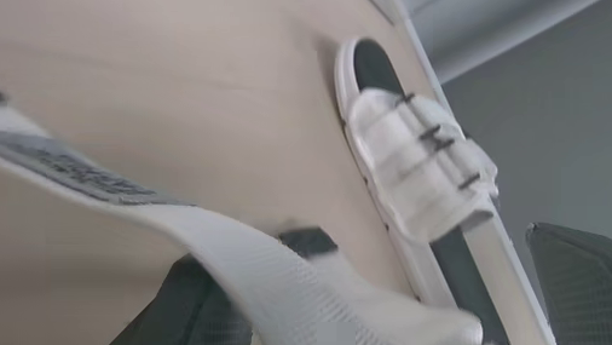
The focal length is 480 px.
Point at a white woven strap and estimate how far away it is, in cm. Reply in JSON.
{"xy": [432, 177], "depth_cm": 30.5}
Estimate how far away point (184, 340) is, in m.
0.063
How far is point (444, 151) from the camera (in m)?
0.307
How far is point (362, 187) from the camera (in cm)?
33.2
